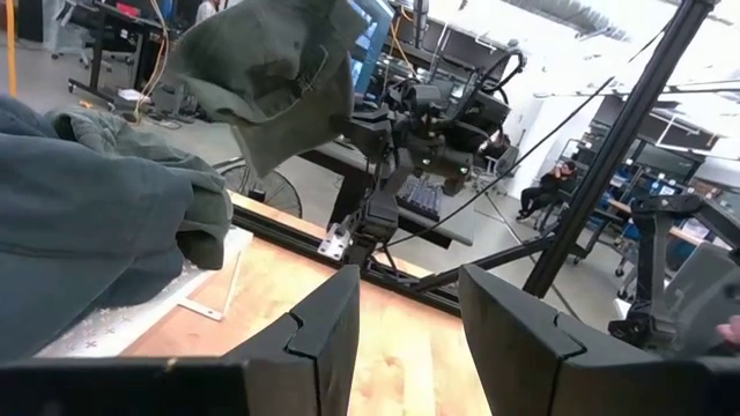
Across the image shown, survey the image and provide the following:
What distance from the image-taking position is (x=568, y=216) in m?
0.71

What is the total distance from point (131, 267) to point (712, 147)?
6756 millimetres

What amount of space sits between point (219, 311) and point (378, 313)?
27.9cm

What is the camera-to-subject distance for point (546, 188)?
5800mm

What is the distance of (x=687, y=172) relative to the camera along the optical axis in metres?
5.12

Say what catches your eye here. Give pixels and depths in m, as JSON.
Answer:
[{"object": "held hat", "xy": [272, 69], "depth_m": 0.375}, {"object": "stand", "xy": [102, 334], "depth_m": 0.259}]

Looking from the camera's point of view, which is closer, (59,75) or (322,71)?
(322,71)

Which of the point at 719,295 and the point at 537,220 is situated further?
the point at 537,220

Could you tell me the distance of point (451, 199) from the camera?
150.5 centimetres

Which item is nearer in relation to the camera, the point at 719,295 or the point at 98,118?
the point at 98,118

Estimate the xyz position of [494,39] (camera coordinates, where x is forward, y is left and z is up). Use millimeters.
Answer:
(5156, -1682, 2385)

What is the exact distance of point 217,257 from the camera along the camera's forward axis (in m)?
0.37

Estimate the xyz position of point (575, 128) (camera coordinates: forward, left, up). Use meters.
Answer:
(5.544, -3.014, 1.240)

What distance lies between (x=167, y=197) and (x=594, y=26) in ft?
17.45

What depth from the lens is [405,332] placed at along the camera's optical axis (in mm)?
659

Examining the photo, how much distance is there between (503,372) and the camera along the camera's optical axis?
0.256 feet

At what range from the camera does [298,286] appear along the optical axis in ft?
2.20

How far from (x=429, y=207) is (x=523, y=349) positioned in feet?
3.69
